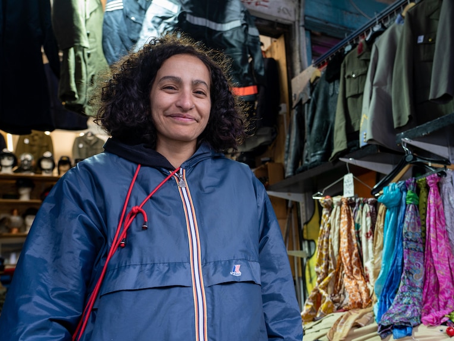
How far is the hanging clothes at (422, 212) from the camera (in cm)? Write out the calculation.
Endpoints: (419, 178), (424, 247)
Physical size ≈ 39.7 cm
Apparent size = sqrt((424 - 419)^2 + (247 - 178)^2) = 69 px
Focal length ≈ 440 px
Distance from the camera = focal length * physical size / apparent size = 440 * 39.7 / 69 = 253.2 cm
